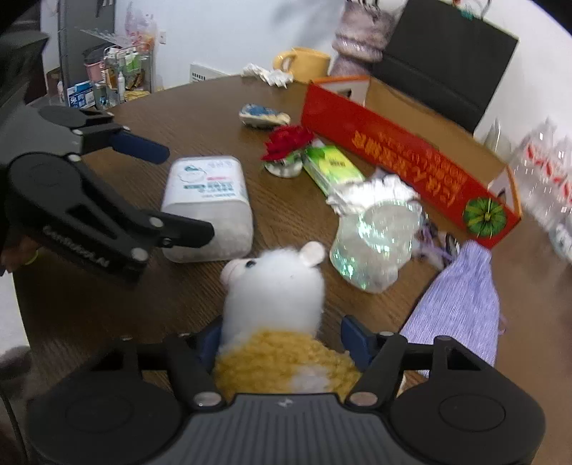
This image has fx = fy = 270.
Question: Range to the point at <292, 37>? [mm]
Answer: about 643 mm

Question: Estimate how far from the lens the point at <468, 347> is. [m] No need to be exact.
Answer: about 0.17 m

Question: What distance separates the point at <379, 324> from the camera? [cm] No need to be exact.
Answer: about 19 cm

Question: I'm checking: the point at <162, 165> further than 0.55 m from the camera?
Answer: no

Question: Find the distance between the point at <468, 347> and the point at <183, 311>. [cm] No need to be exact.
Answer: about 22 cm

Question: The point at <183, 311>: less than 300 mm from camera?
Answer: yes

